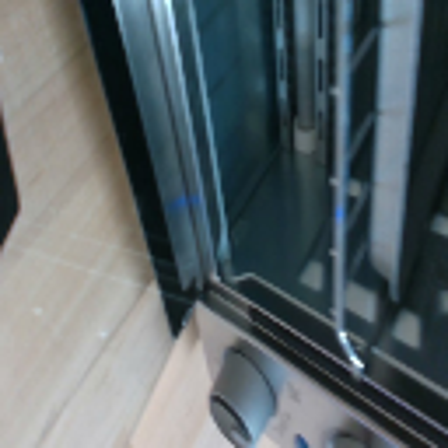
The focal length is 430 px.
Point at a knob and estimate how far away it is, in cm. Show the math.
Position in the image: (246, 390)
Edges: (213, 383), (275, 407)
Apparent size = √((275 - 213)² + (407 - 383)²) = 66 px
True size ≈ 3.3 cm
Depth = focal length · true size / apparent size = 430 · 3.3 / 66 = 21.5 cm
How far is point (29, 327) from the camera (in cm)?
17.4
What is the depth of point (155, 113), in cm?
17.5
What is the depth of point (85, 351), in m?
0.20
